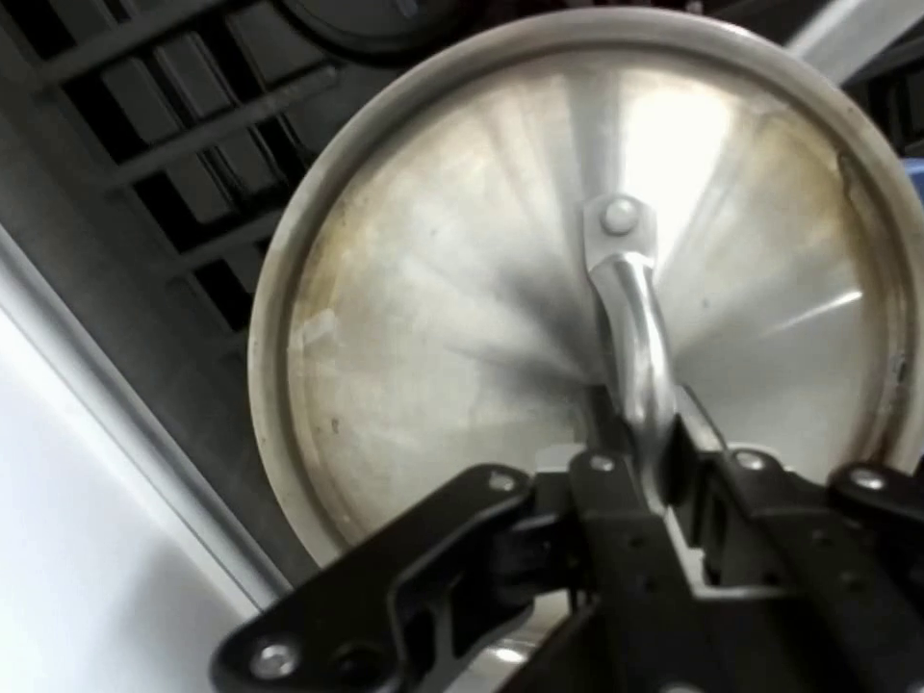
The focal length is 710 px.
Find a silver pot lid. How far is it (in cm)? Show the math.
Pixel: (429, 362)
Edge pixels: (254, 317), (922, 211)
Size in pixels = √((922 − 254)² + (317 − 211)²) = 676 px
Real size ≈ 17.5 cm
Distance from the camera = focal length × real size ÷ size in pixels = 710 × 17.5 ÷ 676 = 18.4 cm
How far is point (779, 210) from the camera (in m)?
0.183
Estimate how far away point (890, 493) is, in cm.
11.5
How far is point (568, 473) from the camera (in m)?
0.130
